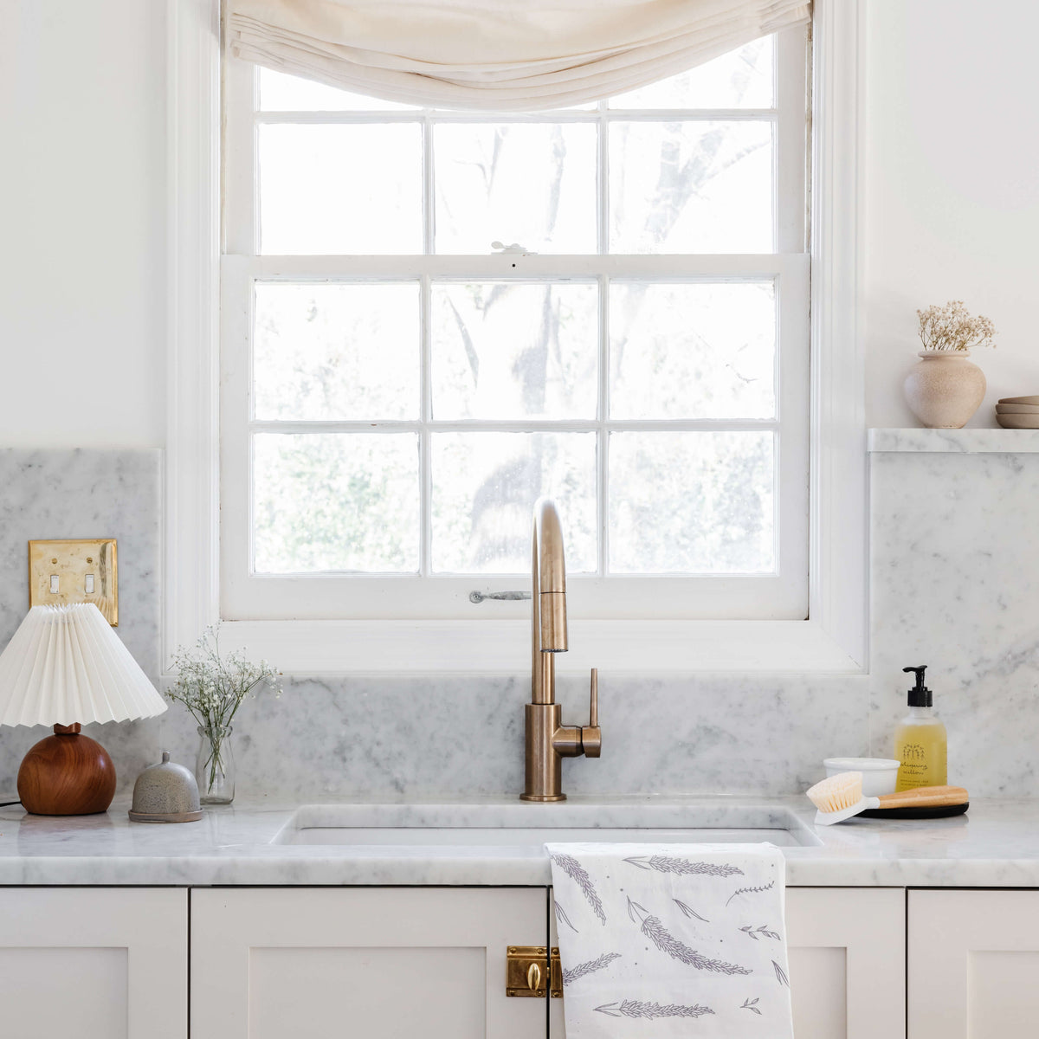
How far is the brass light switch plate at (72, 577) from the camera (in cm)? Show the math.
Edge pixels: (29, 582), (117, 582)
Real size ≈ 15.2 cm
Size in pixels = 117 - 29 = 88 px
Focal length ≈ 1060 px
Depth = focal length · real size / size in pixels = 1060 · 15.2 / 88 = 183.1 cm
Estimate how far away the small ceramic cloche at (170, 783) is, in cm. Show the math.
Edge pixels: (128, 813), (202, 813)
Real size ≈ 10.8 cm
Size in pixels = 202 - 128 = 74 px
Depth = focal length · real size / size in pixels = 1060 · 10.8 / 74 = 154.7 cm
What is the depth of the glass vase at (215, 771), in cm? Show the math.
Edge pixels: (201, 727), (203, 805)
Real size ≈ 12.5 cm
Size in pixels = √((203 - 201)² + (805 - 727)²) = 78 px
Depth = focal length · real size / size in pixels = 1060 · 12.5 / 78 = 169.9 cm
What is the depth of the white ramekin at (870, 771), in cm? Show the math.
Edge pixels: (825, 773), (897, 776)
Real size ≈ 11.2 cm
Size in pixels = √((897 - 825)² + (776 - 773)²) = 72 px
Depth = focal length · real size / size in pixels = 1060 · 11.2 / 72 = 164.9 cm
